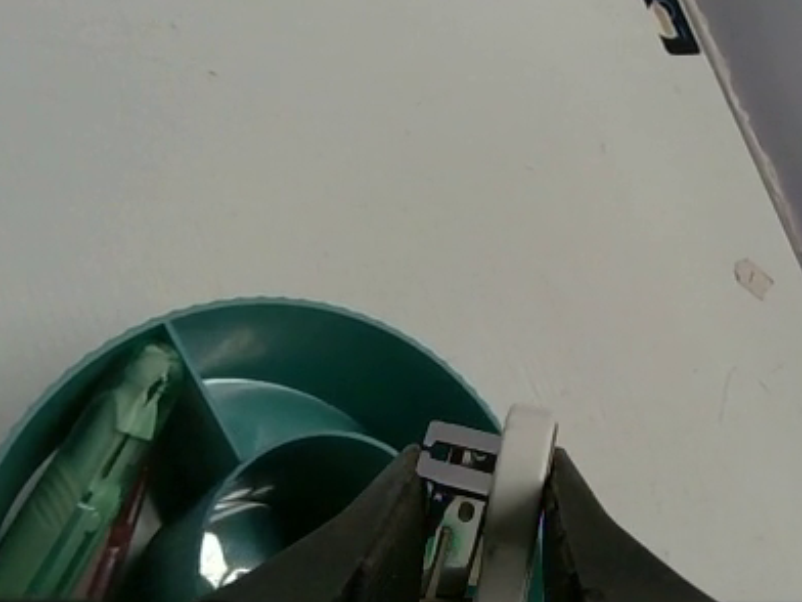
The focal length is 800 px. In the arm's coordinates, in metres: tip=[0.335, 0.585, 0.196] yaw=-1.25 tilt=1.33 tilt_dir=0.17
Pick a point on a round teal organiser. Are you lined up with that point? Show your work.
Round teal organiser: at (309, 385)
Where the gripper would land if it went straight down: (484, 468)
Gap right in the picture ≈ -0.003 m
Gap up in the picture ≈ 0.057 m
Picture right, in the arm's axes = (cos(yaw), sin(yaw)) = (cos(-1.25), sin(-1.25)) = (0.315, -0.949)
Picture up, in the arm's axes = (-sin(yaw), cos(yaw)) = (0.949, 0.315)
Move = gap right * picture right + gap up * picture up = -0.003 * (0.315, -0.949) + 0.057 * (0.949, 0.315) = (0.053, 0.021) m
New position = tip + move = (0.335, 0.585) + (0.053, 0.021) = (0.388, 0.606) m
Distance to move = sqrt(0.053^2 + 0.021^2) = 0.057 m
Lined up (within 0.02 m)? 0.057 >= 0.02, so no
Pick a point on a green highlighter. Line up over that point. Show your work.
Green highlighter: at (48, 549)
Where the gripper would land if it went straight down: (484, 468)
Gap right in the picture ≈ -0.067 m
Gap up in the picture ≈ -0.008 m
Picture right, in the arm's axes = (cos(yaw), sin(yaw)) = (cos(-1.25), sin(-1.25)) = (0.315, -0.949)
Picture up, in the arm's axes = (-sin(yaw), cos(yaw)) = (0.949, 0.315)
Move = gap right * picture right + gap up * picture up = -0.067 * (0.315, -0.949) + (-0.008) * (0.949, 0.315) = (-0.029, 0.061) m
New position = tip + move = (0.335, 0.585) + (-0.029, 0.061) = (0.306, 0.646) m
Distance to move = sqrt((-0.029)^2 + 0.061^2) = 0.068 m
Lined up already (within 0.02 m)? 0.068 >= 0.02, so no
